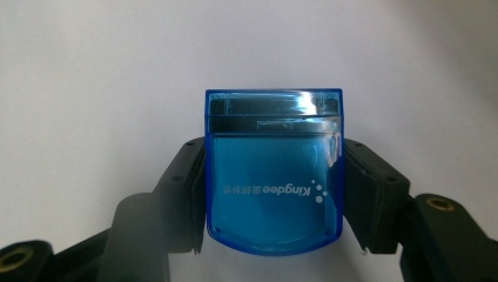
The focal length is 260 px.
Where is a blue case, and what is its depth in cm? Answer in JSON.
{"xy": [275, 131], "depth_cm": 8.4}
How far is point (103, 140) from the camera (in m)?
0.15
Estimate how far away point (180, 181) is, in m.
0.07
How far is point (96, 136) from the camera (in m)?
0.15
